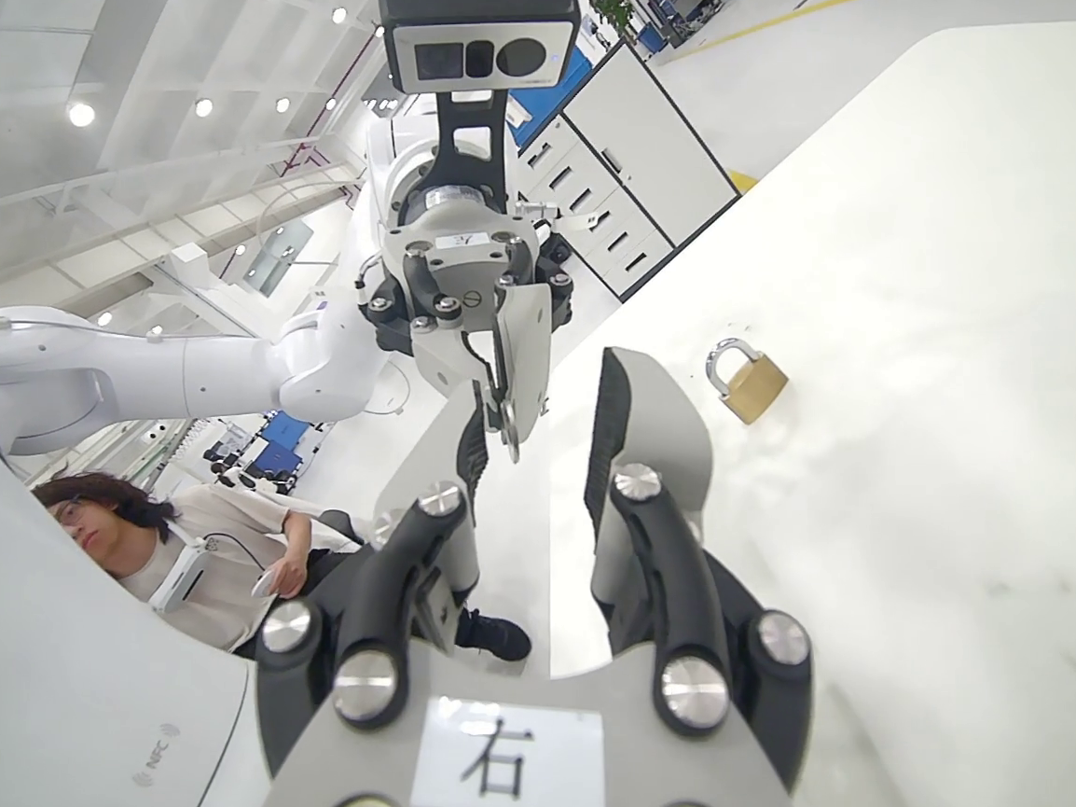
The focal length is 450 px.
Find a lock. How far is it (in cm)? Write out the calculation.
Location: (747, 378)
Endpoints: (721, 397), (763, 355)
Apparent span = √((763 − 721)² + (397 − 355)²) = 59 px
Real span ≈ 4.1 cm
Distance from the camera = focal length × real span / apparent span = 450 × 4.1 / 59 = 31.3 cm
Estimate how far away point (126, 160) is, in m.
3.987
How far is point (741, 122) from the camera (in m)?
2.807
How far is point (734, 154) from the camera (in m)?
2.583
